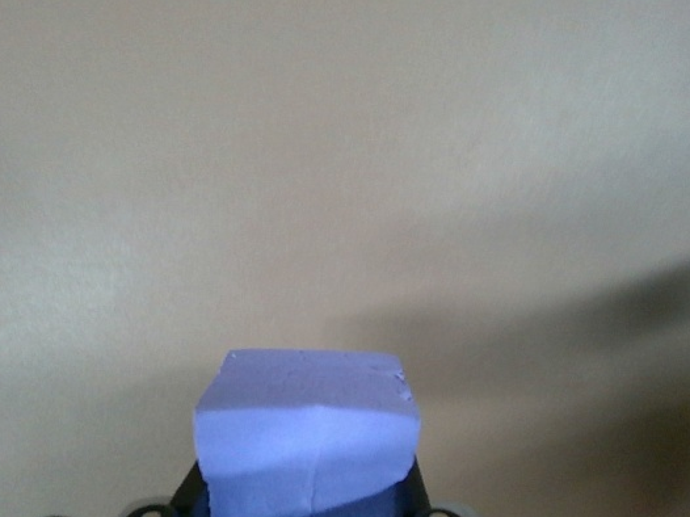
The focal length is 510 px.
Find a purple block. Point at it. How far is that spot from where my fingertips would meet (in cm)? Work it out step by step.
Where the fingertips would meet: at (308, 490), depth ≈ 16.4 cm
Purple block: at (307, 433), depth ≈ 13.2 cm
Ahead = object depth - fingertip depth = 13.2 - 16.4 = -3.2 cm
Right of the fingertips ≈ 0.2 cm
Down from the fingertips ≈ -2.7 cm
Straight-line distance = sqrt(ahead^2 + right^2 + down^2) = sqrt((-3.2)^2 + 0.2^2 + (-2.7)^2) = 4.2 cm
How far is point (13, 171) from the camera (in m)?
0.277
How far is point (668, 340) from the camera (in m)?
0.295
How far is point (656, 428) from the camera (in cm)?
30.0
